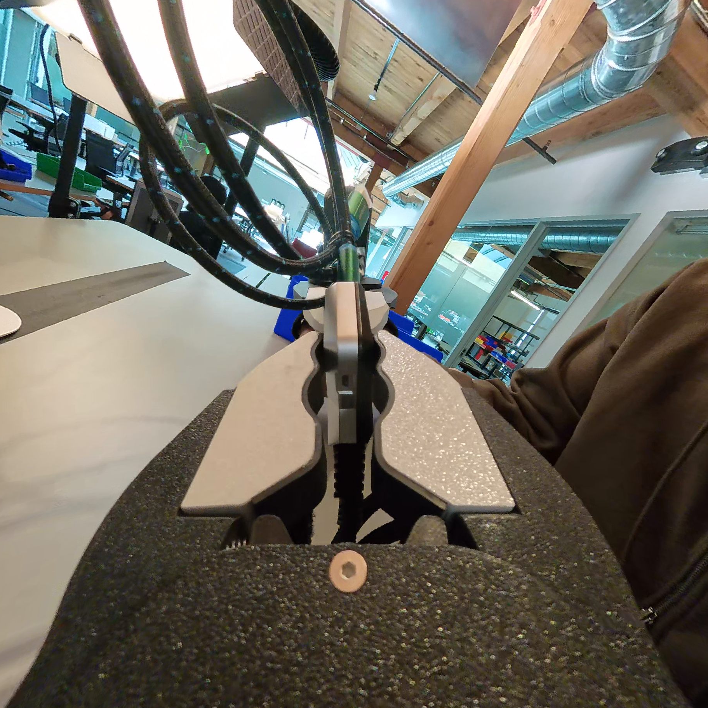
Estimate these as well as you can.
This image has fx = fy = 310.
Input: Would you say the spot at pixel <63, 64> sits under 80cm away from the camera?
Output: yes
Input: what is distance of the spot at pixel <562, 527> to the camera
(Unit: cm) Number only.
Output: 5.9
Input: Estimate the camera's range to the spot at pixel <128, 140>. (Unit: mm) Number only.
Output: 4762
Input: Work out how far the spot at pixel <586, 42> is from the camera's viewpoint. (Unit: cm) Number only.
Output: 207.8
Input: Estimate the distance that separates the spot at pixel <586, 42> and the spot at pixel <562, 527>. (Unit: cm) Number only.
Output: 323.4
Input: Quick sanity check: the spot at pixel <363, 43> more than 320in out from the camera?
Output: no
